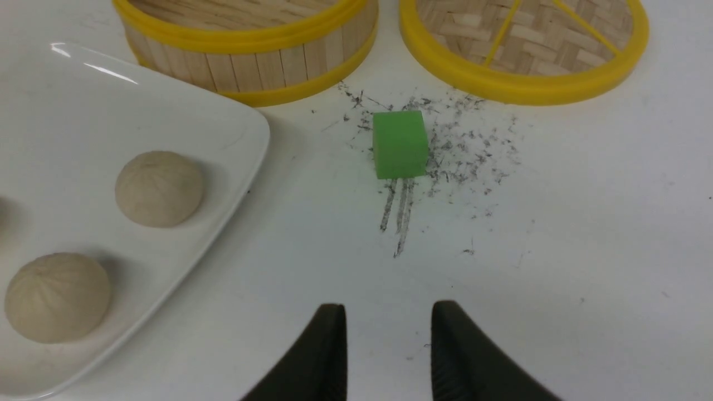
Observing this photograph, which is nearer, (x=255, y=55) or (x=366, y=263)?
(x=366, y=263)

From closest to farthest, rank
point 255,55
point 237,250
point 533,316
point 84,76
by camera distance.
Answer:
point 533,316 < point 237,250 < point 255,55 < point 84,76

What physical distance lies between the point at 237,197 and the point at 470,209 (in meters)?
0.158

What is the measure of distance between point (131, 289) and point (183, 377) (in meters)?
0.065

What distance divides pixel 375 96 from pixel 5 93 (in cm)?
29.7

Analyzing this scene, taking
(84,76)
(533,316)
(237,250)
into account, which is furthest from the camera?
(84,76)

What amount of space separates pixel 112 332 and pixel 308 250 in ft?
0.402

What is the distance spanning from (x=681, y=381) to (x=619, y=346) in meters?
0.036

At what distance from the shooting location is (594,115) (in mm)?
402

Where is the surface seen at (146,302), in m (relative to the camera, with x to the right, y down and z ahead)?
(-0.131, 0.055, 0.302)

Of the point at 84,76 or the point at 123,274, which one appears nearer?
the point at 123,274

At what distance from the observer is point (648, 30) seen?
43.7 centimetres

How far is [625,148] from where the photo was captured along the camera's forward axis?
382mm

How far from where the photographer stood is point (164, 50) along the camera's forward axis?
1.243 ft

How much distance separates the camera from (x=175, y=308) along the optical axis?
0.306 m

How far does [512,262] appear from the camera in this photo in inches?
12.84

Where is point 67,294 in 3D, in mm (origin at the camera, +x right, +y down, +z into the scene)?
(-158, 44, 267)

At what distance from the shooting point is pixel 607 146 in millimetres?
383

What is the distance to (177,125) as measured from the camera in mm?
385

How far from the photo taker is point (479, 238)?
33.6 centimetres

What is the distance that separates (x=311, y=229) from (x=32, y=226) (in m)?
0.183

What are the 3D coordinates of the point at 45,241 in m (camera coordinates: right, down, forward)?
(-0.208, 0.021, 0.327)

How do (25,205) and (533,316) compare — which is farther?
(25,205)
